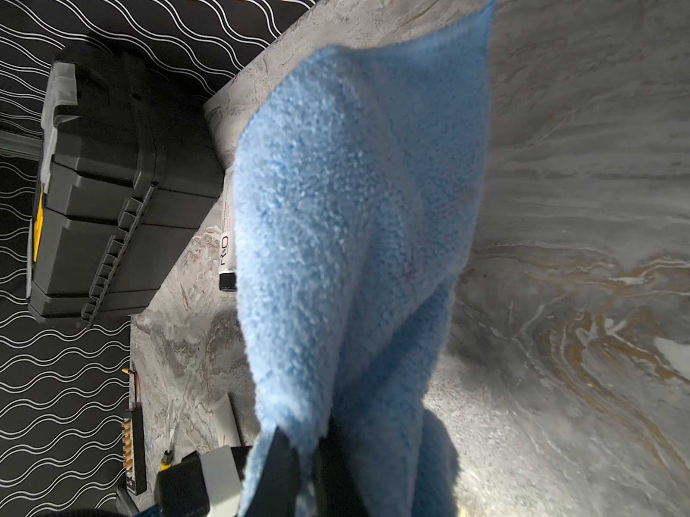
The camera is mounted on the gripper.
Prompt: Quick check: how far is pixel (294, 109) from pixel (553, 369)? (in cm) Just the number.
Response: 19

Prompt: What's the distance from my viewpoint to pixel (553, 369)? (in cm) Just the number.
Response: 18

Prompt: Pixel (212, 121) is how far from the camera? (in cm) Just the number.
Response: 42

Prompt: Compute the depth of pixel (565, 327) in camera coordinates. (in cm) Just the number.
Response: 18

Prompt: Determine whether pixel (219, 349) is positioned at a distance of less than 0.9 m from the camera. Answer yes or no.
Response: yes

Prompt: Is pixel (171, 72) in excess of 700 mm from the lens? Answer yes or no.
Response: no

